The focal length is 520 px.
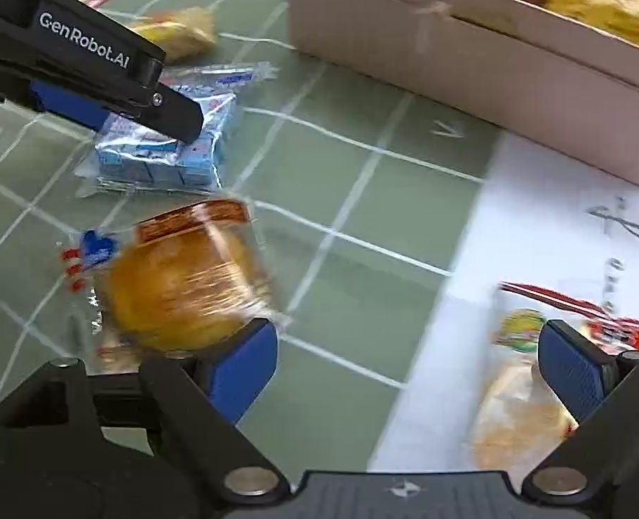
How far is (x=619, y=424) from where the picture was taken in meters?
0.06

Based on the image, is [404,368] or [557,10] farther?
[557,10]

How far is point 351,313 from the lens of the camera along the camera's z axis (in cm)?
19.3

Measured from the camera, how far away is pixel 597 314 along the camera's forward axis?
0.17 meters

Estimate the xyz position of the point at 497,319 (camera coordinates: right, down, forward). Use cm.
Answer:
(6.5, 2.3, 18.4)

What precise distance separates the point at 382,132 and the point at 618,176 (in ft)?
0.37

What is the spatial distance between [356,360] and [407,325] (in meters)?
0.02

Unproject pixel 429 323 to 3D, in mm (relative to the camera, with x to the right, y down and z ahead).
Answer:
(40, 24, 187)

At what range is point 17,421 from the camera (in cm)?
7.3

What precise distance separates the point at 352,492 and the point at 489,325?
139mm

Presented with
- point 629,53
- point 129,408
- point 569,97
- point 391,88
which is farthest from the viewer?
point 391,88

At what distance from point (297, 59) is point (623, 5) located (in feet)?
0.59

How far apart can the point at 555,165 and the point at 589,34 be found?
67 millimetres

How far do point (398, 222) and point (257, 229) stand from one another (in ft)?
0.19

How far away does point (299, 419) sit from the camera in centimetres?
17.5

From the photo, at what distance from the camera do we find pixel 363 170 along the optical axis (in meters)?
0.23

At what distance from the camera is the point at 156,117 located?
0.18m

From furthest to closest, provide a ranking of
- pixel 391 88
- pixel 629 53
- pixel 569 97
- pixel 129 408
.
1. pixel 391 88
2. pixel 569 97
3. pixel 629 53
4. pixel 129 408

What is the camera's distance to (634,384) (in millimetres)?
75

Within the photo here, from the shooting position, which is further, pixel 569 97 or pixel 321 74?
pixel 321 74

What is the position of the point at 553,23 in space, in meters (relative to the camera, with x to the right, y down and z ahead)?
(0.089, -0.091, 0.172)

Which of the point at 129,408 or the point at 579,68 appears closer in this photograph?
the point at 129,408

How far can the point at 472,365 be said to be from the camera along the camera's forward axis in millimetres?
177
